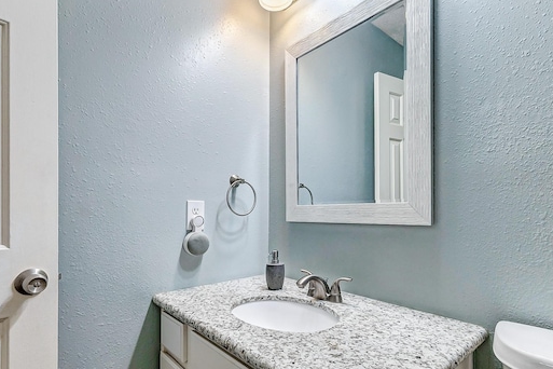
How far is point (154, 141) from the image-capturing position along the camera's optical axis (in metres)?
1.10

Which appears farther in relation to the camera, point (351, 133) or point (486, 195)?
point (351, 133)

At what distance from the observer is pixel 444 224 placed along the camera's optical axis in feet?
2.73

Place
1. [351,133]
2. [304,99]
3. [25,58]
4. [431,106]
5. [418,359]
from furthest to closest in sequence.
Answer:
[304,99] > [351,133] > [431,106] > [25,58] > [418,359]

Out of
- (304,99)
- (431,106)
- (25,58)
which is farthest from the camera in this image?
(304,99)

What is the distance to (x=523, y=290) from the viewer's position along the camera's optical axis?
2.26 feet

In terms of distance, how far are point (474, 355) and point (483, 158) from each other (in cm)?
51

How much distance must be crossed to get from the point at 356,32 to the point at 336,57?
108 mm

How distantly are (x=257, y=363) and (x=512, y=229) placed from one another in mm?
679

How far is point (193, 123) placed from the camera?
3.94 ft

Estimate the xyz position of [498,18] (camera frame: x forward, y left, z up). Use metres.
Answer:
(0.78, -0.56, 0.42)

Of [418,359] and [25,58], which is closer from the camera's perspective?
[418,359]

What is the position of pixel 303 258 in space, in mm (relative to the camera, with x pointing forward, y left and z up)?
(1245, -115, -318)

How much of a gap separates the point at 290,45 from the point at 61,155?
99 cm

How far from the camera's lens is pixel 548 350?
0.53m

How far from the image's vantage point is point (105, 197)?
987 mm

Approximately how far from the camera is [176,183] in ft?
3.76

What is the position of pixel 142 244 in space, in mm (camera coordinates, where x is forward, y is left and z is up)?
(1055, 481, -218)

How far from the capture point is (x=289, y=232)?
132cm

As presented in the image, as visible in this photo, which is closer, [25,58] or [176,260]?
[25,58]

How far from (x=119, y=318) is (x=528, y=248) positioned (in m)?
1.22

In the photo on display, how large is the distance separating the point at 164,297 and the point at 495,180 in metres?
1.07

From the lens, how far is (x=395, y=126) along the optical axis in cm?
96
